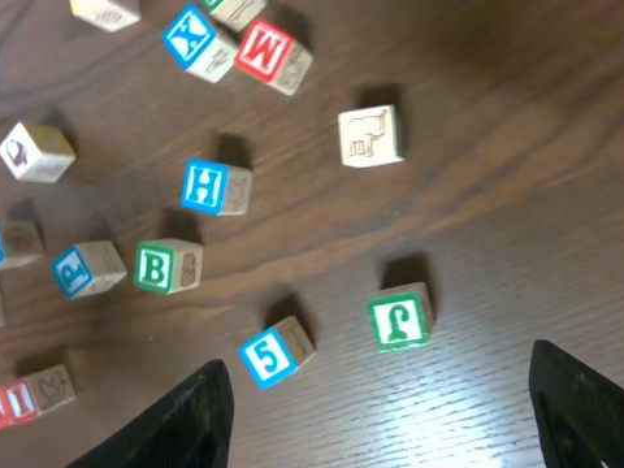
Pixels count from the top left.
[request] To drag the cube at (273, 57) away from the cream fish block at (37, 151), should I pull it leftward in the picture?
[reply] No
[request] Which side of the cube at (273, 57) needs a block so the cream fish block at (37, 151) can't slide sideways into it, left or right, from the camera's view?
[reply] Left
[request] Treated as a south-up map, would the cream fish block at (37, 151) lie to the south of the cube at (273, 57)?
[reply] No
